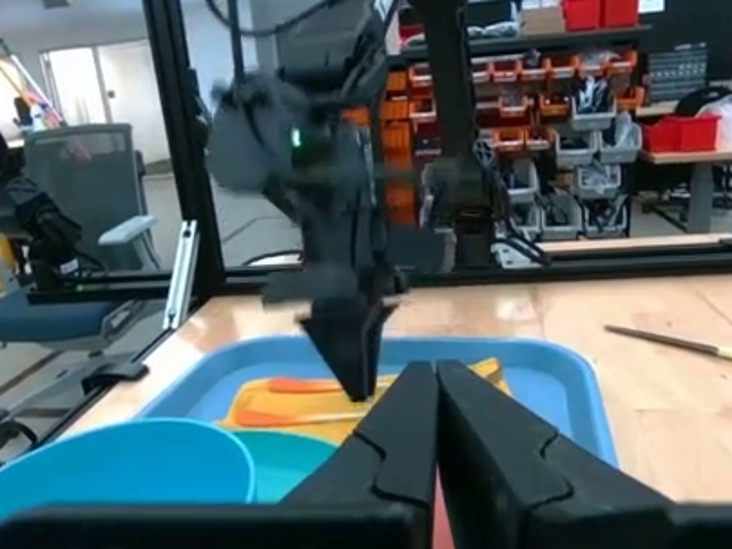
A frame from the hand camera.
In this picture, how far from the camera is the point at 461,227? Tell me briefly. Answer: Depth: 29.5 inches.
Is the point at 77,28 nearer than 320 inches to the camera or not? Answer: yes
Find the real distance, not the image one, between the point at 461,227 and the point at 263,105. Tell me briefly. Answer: 16.7 inches or so.
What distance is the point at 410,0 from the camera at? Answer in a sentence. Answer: Its depth is about 24.1 inches.
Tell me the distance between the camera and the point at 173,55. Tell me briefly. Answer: About 27.8 inches.
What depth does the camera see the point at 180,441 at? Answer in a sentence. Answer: The point at 180,441 sits about 12.7 inches away.
